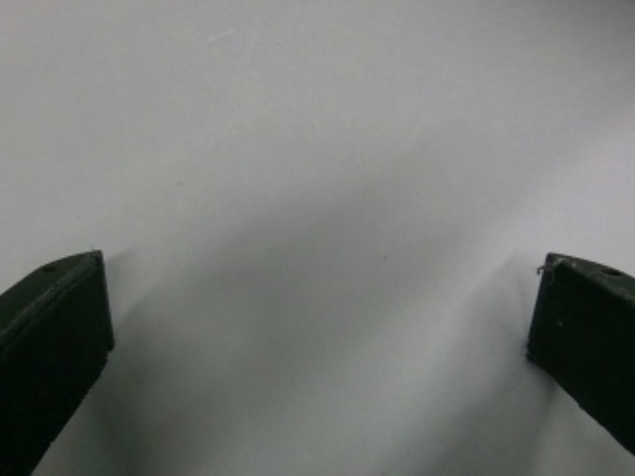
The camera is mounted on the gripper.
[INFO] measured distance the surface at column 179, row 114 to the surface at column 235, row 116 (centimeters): 1.7
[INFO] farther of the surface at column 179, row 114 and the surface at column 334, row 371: surface at column 179, row 114
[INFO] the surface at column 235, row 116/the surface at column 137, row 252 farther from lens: surface at column 235, row 116
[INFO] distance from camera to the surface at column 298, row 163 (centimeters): 12.5
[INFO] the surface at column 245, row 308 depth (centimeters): 10.6
